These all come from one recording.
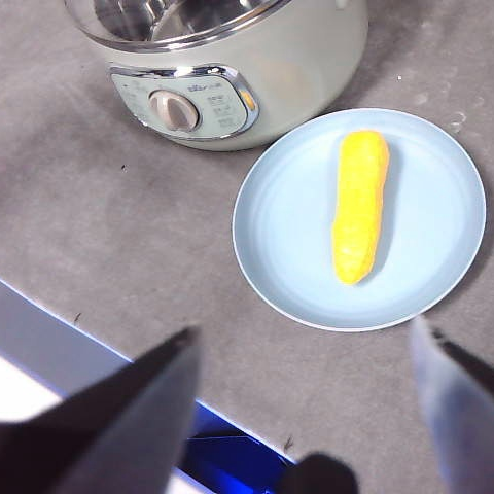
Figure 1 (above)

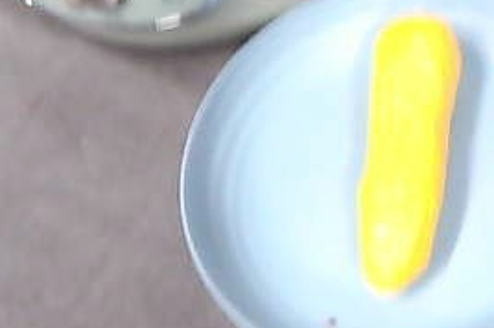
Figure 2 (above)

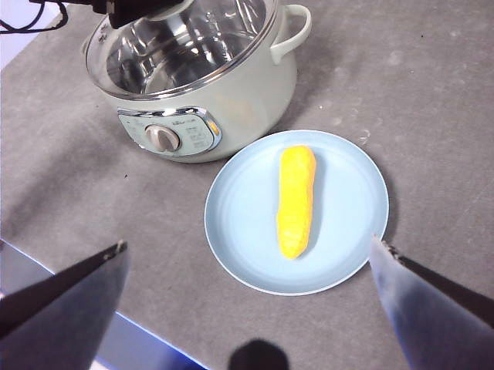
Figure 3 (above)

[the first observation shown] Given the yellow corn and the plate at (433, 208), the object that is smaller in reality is the yellow corn.
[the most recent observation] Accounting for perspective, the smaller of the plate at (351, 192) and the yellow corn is the yellow corn.
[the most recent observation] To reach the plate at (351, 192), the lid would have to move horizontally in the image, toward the right.
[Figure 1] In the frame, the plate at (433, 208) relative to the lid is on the right.
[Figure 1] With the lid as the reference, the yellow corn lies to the right in the picture.
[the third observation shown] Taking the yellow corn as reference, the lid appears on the left side in the photo.
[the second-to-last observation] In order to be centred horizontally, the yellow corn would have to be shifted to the left.
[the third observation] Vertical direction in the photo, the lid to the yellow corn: down.
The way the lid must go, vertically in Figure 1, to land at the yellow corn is down.
